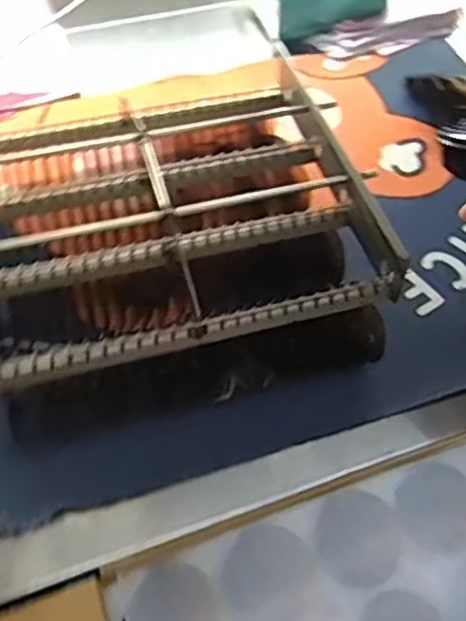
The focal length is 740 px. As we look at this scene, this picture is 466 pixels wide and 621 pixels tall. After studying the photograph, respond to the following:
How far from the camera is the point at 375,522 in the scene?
1.777 ft

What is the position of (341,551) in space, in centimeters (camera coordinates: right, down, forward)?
(7.4, 16.3, 52.9)

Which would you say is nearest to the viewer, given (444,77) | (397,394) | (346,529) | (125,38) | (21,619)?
(21,619)

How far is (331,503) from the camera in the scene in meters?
0.547

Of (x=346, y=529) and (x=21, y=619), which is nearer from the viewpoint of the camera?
(x=21, y=619)

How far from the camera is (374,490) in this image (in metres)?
0.554

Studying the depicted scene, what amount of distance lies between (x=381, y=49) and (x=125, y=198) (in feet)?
1.338

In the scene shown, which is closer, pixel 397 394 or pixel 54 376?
pixel 54 376

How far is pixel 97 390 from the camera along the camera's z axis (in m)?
0.522

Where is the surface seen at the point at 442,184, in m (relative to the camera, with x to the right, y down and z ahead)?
(0.206, -0.124, 0.729)

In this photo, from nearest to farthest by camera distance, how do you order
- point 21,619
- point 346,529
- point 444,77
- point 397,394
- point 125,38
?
point 21,619, point 346,529, point 397,394, point 444,77, point 125,38

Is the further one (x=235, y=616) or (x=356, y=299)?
(x=356, y=299)

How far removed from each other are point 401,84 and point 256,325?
15.52 inches

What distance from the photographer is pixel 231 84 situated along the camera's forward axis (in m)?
0.798

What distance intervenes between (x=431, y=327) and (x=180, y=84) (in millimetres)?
372

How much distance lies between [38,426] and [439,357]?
0.327 m

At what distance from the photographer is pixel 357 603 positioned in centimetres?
51.2

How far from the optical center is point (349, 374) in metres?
0.590

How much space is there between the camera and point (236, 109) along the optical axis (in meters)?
0.673

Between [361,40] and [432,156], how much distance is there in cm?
19.4

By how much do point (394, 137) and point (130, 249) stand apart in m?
0.358

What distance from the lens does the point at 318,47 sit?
843 millimetres

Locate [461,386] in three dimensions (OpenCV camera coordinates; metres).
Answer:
(0.184, 0.060, 0.613)
